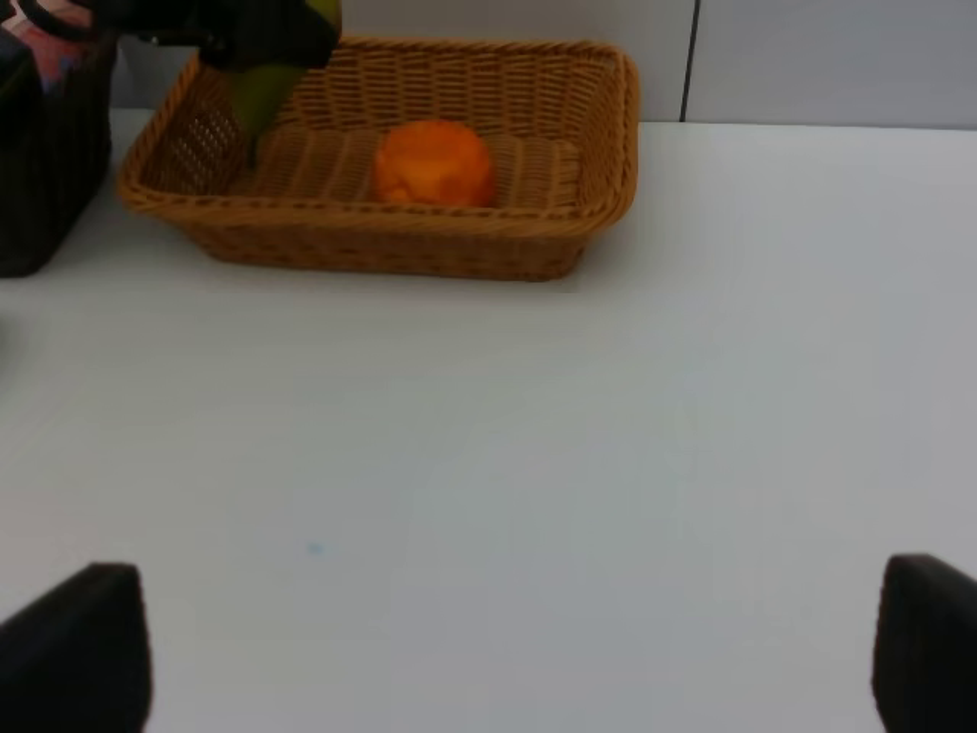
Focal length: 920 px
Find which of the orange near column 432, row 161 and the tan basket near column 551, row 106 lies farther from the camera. tan basket
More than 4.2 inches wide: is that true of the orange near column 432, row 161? no
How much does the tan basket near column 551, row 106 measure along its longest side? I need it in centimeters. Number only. 29.4
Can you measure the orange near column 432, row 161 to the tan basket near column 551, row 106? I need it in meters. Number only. 0.137
